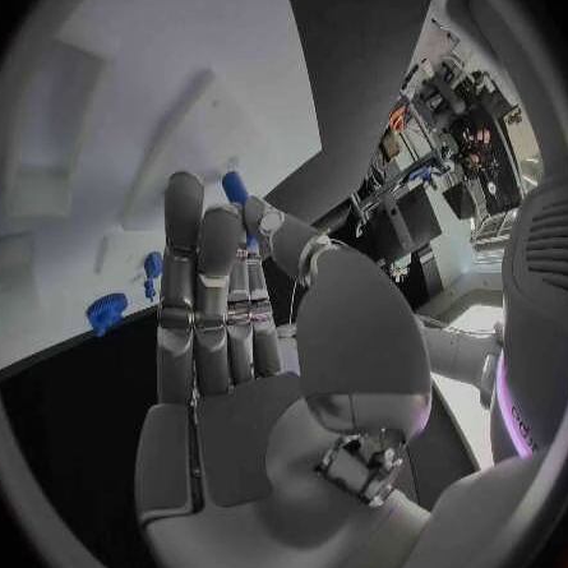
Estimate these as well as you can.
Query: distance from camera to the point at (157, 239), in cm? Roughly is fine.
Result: roughly 14 cm
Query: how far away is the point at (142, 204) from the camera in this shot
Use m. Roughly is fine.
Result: roughly 0.09 m
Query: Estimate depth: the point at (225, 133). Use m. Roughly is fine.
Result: roughly 0.09 m
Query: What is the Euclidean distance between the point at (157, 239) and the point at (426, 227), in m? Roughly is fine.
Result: roughly 1.25 m
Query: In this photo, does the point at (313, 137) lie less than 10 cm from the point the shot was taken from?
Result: no
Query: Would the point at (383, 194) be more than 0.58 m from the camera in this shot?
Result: yes
